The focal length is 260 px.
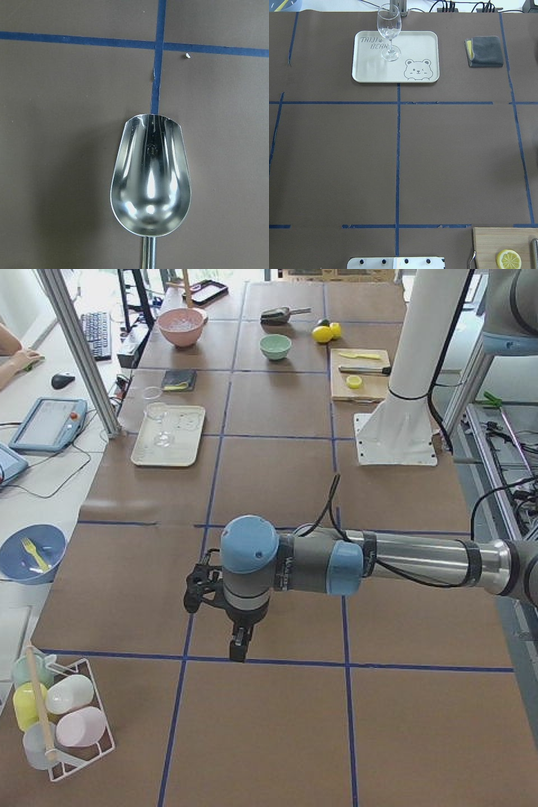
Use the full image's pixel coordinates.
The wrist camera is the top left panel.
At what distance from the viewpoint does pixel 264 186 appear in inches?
13.86

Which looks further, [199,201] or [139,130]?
[199,201]

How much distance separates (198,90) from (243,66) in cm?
6.7

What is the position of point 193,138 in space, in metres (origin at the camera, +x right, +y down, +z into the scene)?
(0.079, 0.006, 0.347)

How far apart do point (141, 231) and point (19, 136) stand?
0.200 meters

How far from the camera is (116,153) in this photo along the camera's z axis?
34.8 cm

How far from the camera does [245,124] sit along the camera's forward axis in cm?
34.6

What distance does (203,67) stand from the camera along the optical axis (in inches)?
13.42

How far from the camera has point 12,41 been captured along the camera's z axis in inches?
13.28

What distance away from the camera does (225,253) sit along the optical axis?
357 mm

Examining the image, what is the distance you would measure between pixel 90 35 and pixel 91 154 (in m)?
0.155

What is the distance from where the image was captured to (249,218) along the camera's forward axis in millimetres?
355

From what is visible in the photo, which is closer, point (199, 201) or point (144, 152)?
point (144, 152)

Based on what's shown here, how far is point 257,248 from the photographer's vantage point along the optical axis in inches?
14.07

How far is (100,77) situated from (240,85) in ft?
0.611

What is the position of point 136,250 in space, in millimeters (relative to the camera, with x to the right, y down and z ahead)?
(3, 159, 356)
